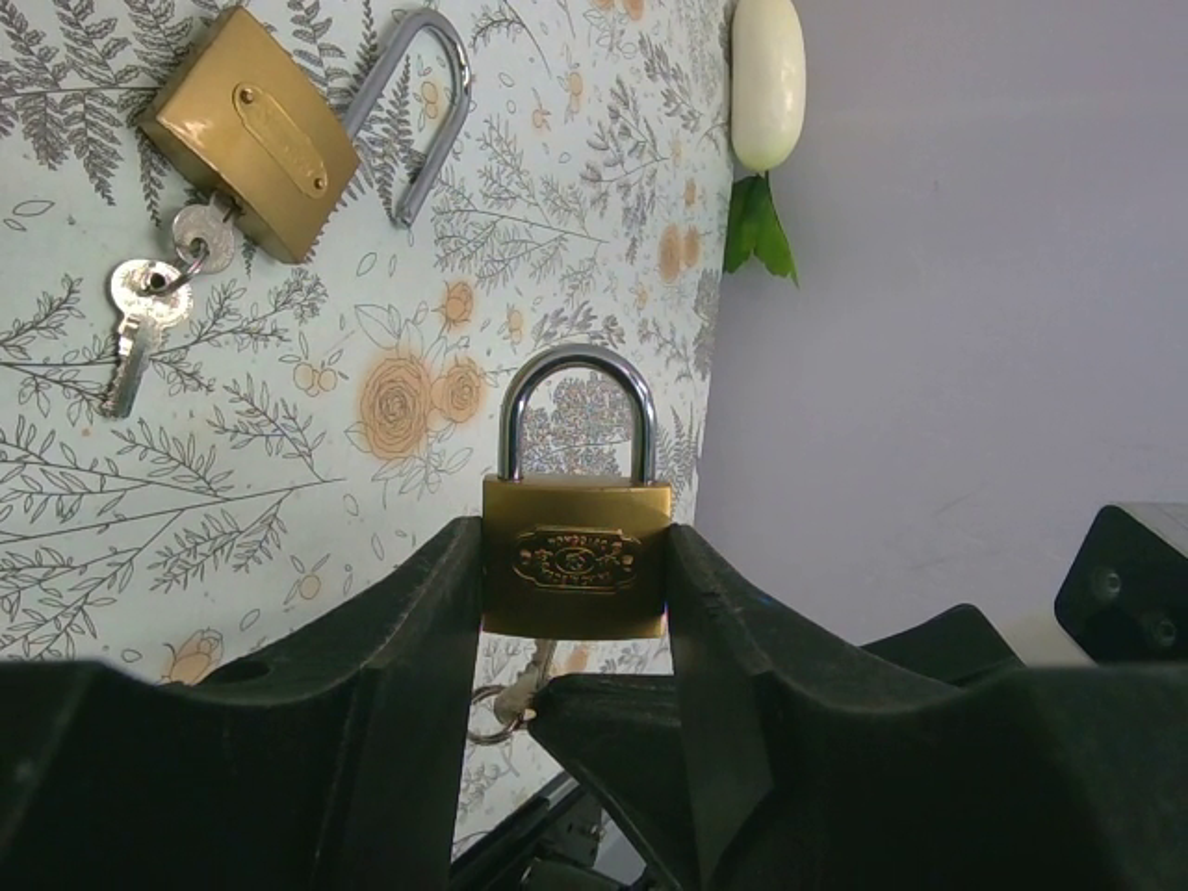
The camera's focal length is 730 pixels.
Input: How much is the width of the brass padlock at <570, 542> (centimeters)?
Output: 3.6
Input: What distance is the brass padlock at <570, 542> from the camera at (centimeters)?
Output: 13.8
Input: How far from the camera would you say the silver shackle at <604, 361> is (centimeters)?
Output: 14.1
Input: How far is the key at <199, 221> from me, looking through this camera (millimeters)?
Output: 202
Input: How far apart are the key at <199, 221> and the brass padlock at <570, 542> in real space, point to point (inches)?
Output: 5.8
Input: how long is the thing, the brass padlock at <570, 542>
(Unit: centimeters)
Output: 5.7
